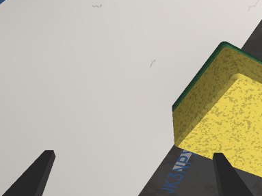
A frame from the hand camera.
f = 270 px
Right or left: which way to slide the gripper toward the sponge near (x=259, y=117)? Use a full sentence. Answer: Compared with the jaws, the sponge near (x=259, y=117) is off to the right.
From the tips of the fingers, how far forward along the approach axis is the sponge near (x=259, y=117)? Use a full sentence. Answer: Only counting the approach direction, the sponge near (x=259, y=117) is forward of the fingertip plane by 1.8 centimeters.
